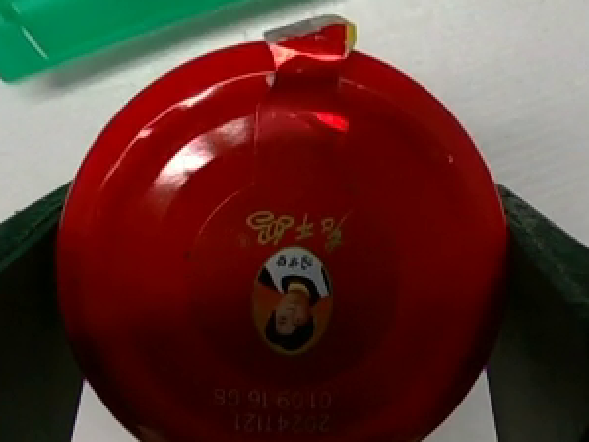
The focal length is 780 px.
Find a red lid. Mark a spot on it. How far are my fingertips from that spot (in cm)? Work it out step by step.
Where the fingertips would meet: at (290, 199), depth ~ 14.9 cm
Red lid: at (282, 241), depth ~ 10.7 cm
Forward = object depth - fingertip depth = 10.7 - 14.9 = -4.2 cm
Right of the fingertips ~ 0.0 cm
Down from the fingertips ~ 0.1 cm
Total distance = sqrt(forward**2 + right**2 + down**2) = sqrt((-4.2)**2 + 0.0**2 + 0.1**2) = 4.2 cm
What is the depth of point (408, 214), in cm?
10.9
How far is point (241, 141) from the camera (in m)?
0.107
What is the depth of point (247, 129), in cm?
10.7
